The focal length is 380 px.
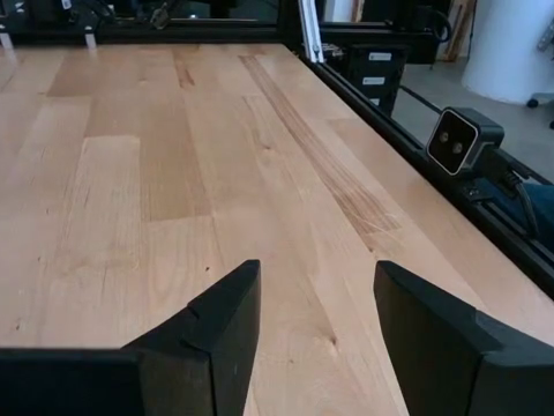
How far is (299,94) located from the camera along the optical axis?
1.809 feet

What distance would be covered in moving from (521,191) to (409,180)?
0.325ft

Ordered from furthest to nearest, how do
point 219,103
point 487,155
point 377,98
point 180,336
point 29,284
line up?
point 377,98
point 219,103
point 487,155
point 29,284
point 180,336

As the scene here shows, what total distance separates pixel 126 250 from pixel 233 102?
12.54 inches

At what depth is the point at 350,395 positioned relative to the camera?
0.200 metres

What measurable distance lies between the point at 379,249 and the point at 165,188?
191 mm

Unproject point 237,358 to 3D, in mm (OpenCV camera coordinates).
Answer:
(-8, 30, 75)

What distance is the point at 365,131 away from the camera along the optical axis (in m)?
0.454

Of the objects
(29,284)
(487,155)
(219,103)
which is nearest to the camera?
(29,284)

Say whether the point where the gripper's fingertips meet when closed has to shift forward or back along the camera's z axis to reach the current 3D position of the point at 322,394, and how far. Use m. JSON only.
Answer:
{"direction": "forward", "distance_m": 0.089}

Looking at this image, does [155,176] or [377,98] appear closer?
[155,176]

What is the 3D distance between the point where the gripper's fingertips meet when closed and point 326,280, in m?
0.166

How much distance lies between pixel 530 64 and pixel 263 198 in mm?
3002

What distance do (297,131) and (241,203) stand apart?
0.164 m

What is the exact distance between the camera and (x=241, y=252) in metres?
0.282

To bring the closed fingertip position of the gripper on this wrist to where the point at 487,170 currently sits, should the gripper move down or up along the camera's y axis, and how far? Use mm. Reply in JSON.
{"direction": "up", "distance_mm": 53}

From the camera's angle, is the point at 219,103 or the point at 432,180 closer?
the point at 432,180

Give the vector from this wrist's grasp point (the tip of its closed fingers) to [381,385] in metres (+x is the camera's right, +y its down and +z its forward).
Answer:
(0.048, 0.080, 0.099)

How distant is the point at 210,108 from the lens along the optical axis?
0.499 m

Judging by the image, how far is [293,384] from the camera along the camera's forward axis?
0.660 ft

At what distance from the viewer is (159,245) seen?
27.5 cm

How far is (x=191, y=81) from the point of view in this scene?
57.2 cm

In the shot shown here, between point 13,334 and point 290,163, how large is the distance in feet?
0.915

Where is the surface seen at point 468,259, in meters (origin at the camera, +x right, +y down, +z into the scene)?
(0.146, 0.039, 0.282)

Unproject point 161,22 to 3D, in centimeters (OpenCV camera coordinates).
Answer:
(-20.4, -32.6, 65.8)

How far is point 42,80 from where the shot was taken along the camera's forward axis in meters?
0.513

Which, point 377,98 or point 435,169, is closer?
point 435,169
